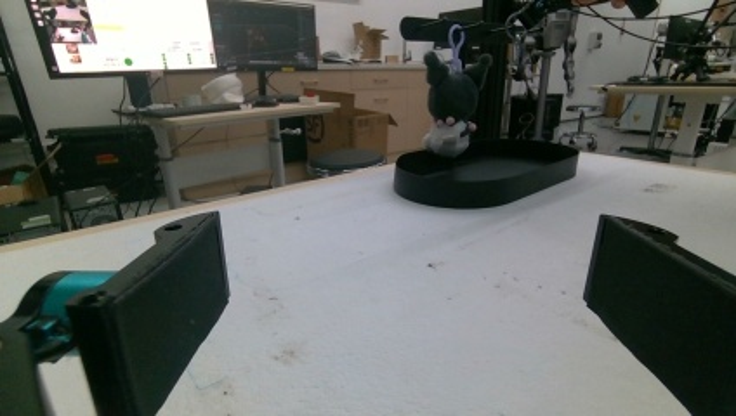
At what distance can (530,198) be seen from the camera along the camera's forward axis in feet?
1.395

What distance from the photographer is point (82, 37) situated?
132.3 cm

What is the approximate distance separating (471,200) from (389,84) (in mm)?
2774

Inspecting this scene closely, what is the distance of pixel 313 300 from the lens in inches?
9.53

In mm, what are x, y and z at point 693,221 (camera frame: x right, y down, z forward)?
(310, 12, 356)

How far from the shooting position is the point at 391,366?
0.186 m

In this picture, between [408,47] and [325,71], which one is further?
[408,47]

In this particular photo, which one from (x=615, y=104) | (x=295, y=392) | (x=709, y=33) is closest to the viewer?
(x=295, y=392)

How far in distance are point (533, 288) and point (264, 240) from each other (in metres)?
0.219

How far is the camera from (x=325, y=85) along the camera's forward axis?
264.8 cm

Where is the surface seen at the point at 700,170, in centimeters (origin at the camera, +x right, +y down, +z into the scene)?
(46.7, -5.2, 52.5)

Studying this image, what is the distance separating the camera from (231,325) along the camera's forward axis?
8.65 inches

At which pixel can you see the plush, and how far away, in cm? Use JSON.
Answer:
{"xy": [452, 104], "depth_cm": 49.2}

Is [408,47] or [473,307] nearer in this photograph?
[473,307]

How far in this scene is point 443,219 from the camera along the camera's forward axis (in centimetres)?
37.1

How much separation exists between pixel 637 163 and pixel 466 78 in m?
0.308

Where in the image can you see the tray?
(486,174)

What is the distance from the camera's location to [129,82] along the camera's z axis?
1.547 metres

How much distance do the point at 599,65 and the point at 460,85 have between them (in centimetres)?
454.6
